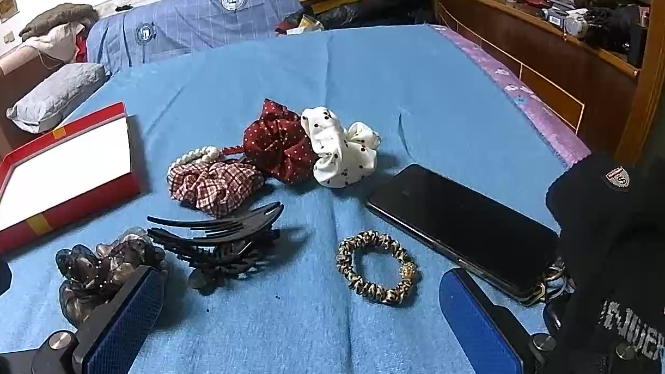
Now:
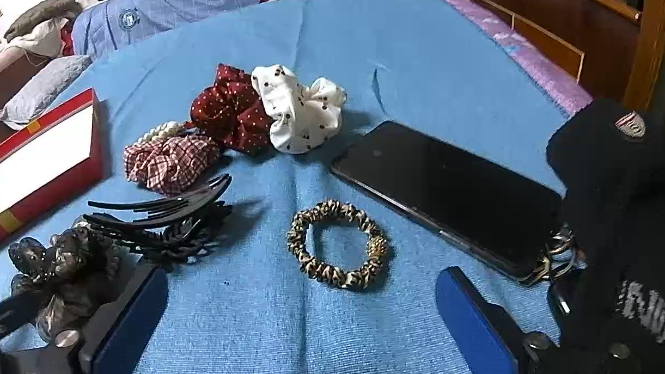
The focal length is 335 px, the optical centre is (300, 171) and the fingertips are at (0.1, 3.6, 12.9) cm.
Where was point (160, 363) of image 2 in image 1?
[217, 367]
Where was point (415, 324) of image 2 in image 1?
[439, 333]
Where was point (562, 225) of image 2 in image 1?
[556, 257]
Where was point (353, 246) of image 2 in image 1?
[387, 269]
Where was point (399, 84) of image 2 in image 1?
[421, 128]
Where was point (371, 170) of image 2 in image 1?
[401, 207]
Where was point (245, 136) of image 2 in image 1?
[291, 169]
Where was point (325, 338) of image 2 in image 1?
[368, 344]
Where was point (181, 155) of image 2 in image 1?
[230, 181]
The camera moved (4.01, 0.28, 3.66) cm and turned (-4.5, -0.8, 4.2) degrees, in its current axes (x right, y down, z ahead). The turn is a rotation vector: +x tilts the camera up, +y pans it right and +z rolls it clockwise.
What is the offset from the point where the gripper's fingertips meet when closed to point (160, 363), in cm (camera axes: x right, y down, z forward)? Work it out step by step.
In image 1: (217, 367)
Lens distortion: too large to triangulate
Depth ≈ 16.3 cm
Right of the camera ≈ -8.4 cm
Down from the camera ≈ 11.5 cm
From the fingertips = (right, down, depth) - fingertips = (-8.4, 11.5, 16.3) - (0.1, 3.6, 12.9) = (-8.5, 7.9, 3.4) cm
Between the fingers? no
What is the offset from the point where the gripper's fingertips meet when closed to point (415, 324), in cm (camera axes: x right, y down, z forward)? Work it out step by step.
In image 1: (439, 333)
Lens distortion: too large to triangulate
Depth ≈ 15.7 cm
Right of the camera ≈ 6.1 cm
Down from the camera ≈ 8.1 cm
From the fingertips = (right, down, depth) - fingertips = (6.1, 8.1, 15.7) - (0.1, 3.6, 12.9) = (6.0, 4.5, 2.8) cm
Between the fingers? no
